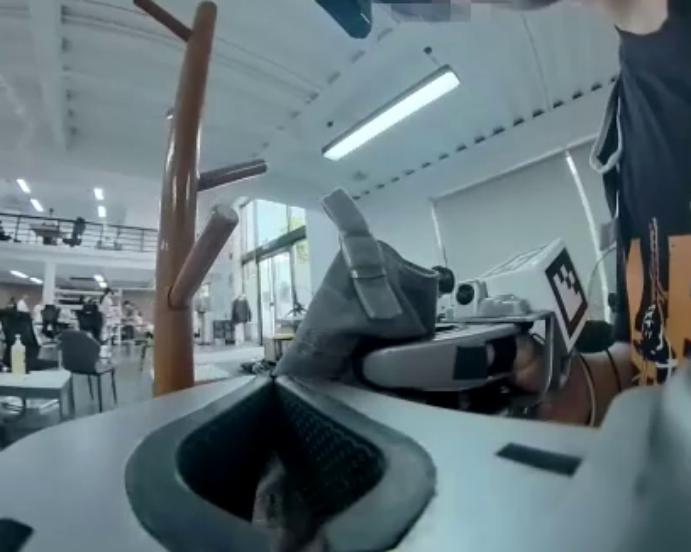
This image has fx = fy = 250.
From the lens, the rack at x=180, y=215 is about 0.6 feet away.
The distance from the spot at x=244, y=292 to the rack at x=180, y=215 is 18.7 feet.
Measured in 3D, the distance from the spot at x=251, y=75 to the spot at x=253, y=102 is 0.9 feet.
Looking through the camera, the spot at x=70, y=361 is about 4.7 feet away.
